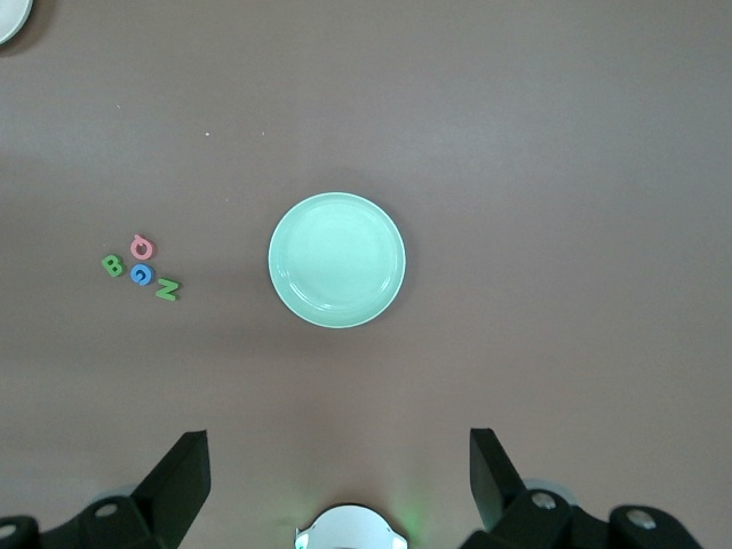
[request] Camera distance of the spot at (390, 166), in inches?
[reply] Close to 25.1 in.
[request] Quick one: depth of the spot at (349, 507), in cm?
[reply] Around 73.2 cm.
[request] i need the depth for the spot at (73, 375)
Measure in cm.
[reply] 71.1 cm or so.
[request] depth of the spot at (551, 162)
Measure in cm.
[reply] Approximately 63.1 cm.
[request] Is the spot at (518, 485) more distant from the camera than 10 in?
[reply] No.
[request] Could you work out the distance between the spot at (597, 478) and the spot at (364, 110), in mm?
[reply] ~687 mm
